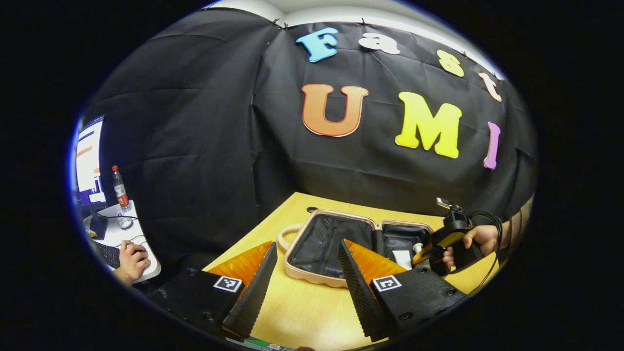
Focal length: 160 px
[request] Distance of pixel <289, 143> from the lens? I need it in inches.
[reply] 28.6 in
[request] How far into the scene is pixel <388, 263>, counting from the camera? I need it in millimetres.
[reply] 92 mm
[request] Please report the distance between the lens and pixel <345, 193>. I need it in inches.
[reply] 28.1 in
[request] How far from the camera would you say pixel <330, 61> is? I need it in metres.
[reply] 0.569 m
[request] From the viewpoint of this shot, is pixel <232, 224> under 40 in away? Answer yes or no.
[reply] yes
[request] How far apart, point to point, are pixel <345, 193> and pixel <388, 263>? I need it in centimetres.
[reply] 63.2 cm
